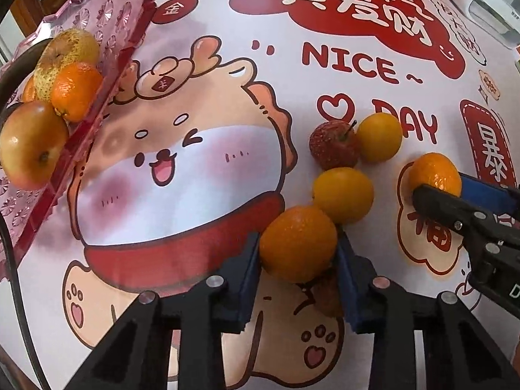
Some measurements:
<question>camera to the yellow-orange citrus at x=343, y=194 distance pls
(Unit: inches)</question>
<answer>Roughly 4.7 inches.</answer>
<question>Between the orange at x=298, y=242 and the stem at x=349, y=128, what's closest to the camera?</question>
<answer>It's the orange.</answer>
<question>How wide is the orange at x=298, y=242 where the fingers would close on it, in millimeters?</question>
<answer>Close to 38 millimeters.</answer>
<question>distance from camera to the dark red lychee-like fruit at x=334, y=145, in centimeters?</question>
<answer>I'd say 13.1 centimeters.</answer>
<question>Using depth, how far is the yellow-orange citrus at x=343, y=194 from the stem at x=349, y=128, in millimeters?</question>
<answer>It comes to 43 millimeters.</answer>
